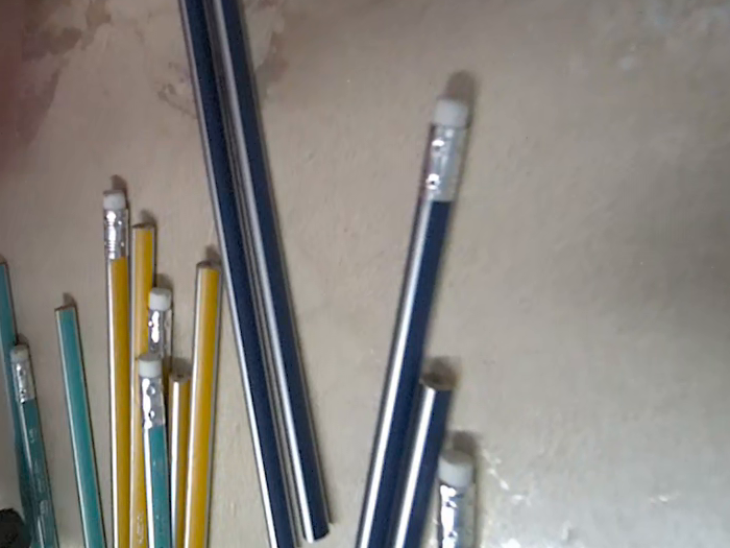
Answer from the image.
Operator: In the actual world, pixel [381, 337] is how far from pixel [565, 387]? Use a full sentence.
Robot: As the crow flies, pixel [381, 337] to pixel [565, 387] is 40 mm.
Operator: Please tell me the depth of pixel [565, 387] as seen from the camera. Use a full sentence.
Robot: The distance from the camera to pixel [565, 387] comes out to 159 mm.
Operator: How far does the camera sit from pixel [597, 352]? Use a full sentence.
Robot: The estimated depth of pixel [597, 352] from the camera is 155 mm.
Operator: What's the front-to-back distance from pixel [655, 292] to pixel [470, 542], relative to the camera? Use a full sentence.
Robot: Pixel [470, 542] sits deeper in the scene than pixel [655, 292], by 26 mm.
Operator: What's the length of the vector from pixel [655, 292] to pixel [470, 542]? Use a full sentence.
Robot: Pixel [655, 292] and pixel [470, 542] are 66 mm apart.
